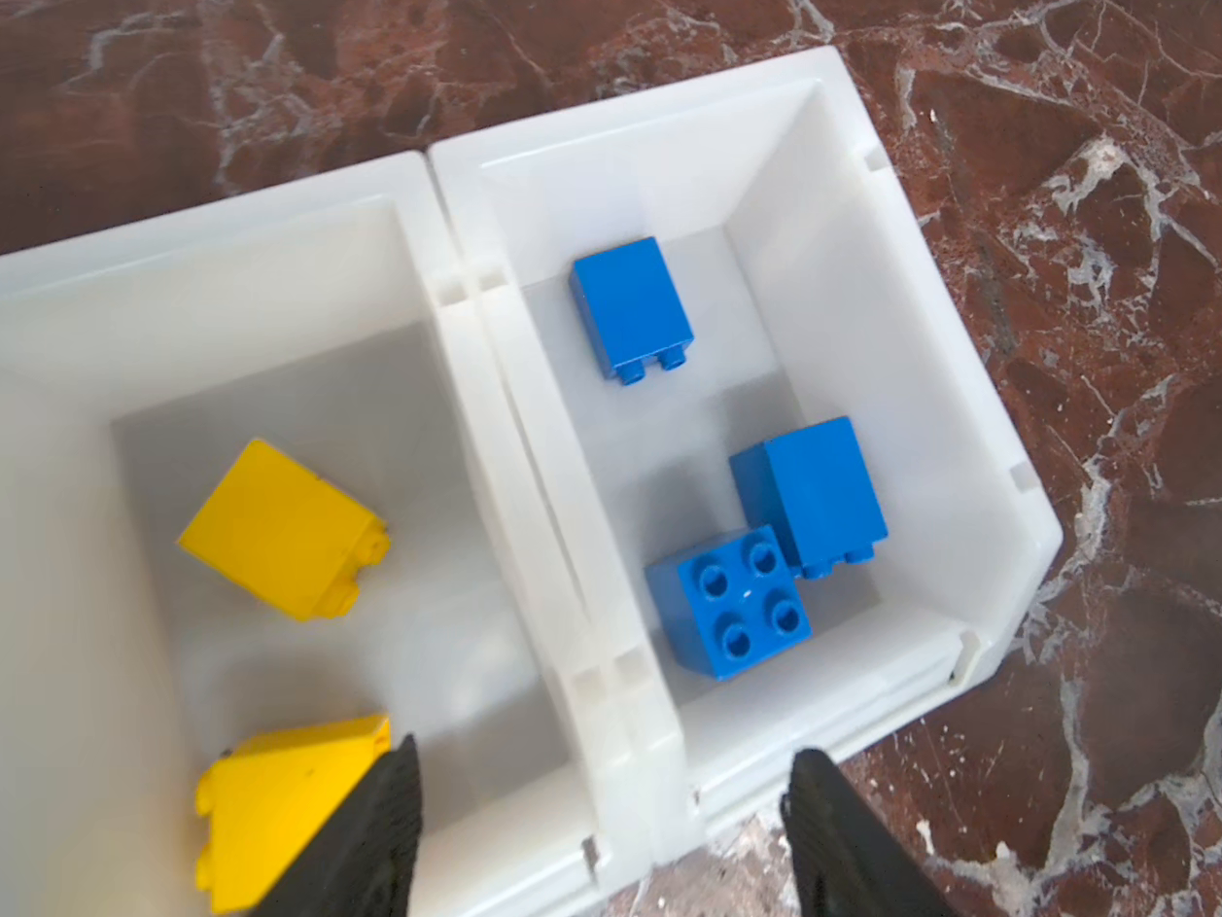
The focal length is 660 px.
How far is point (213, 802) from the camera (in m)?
0.16
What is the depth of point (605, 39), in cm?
27.1
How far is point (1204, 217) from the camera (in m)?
0.31
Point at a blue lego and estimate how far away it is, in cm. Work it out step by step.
Pixel: (629, 305)
Edges: (609, 250), (649, 358)
Apparent size = √((649 - 609)² + (358 - 250)²) = 115 px
Actual size ≈ 3.8 cm
Depth = focal length · actual size / apparent size = 660 · 3.8 / 115 = 21.8 cm
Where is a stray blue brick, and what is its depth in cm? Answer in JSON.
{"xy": [726, 597], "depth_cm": 18.2}
